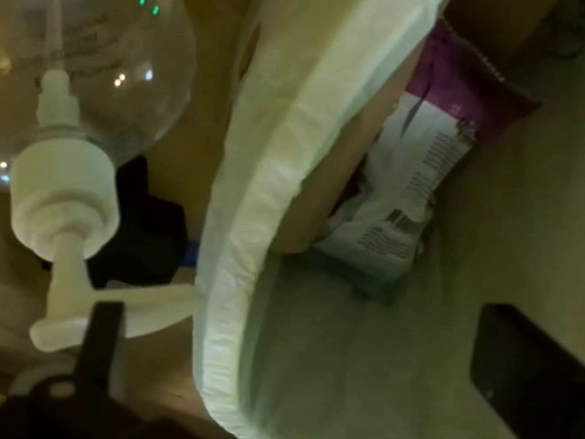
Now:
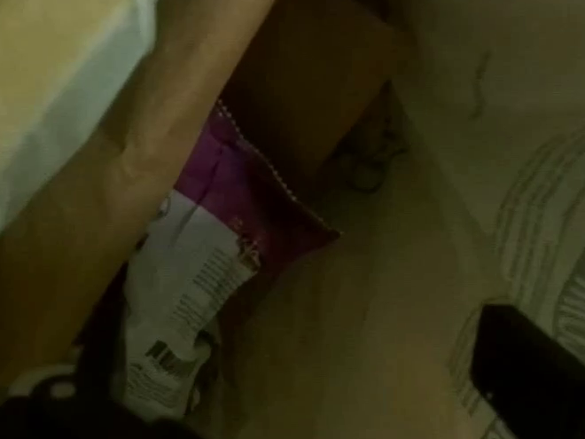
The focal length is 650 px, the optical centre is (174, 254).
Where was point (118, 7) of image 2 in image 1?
[415, 9]
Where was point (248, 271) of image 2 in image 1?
[466, 147]
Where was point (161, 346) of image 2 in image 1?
[398, 212]
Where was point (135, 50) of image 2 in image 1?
[421, 33]
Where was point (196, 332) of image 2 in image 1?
[426, 199]
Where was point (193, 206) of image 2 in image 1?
[419, 101]
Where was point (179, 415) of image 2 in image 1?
[410, 264]
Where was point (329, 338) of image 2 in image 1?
[535, 192]
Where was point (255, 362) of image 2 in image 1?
[466, 216]
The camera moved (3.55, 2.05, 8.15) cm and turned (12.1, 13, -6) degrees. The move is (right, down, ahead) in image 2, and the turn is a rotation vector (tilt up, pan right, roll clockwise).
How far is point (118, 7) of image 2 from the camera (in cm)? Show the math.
Match in image 1: (415, 9)
Lens distortion: small
Without the rotation = (415, 9) rotated by (-12.1, -13, 6) degrees = (265, 182)
Parallax in y = 182 - 7 = 175 px
Pixels from centre = 182 - 254 = -72 px
Depth = (focal length · move down - pixels from centre · move ahead) / parallax = (650 · 2.05 - (-72) · 8.15) / 175 = (1332.5 - (-586.8)) / 175 = 1919.3 / 175 = 11.0 cm
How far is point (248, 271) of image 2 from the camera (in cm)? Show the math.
Match in image 1: (466, 147)
Lens distortion: small
Without the rotation = (466, 147) rotated by (-12.1, -13, 6) degrees = (303, 309)
Parallax in x = 303 - 248 = 55 px
Pixels from centre = 303 - 174 = 129 px
Depth = (focal length · move right - pixels from centre · move ahead) / parallax = (650 · 3.55 - 129 · 8.15) / 55 = (2307.5 - 1051.35) / 55 = 1256.15 / 55 = 22.8 cm
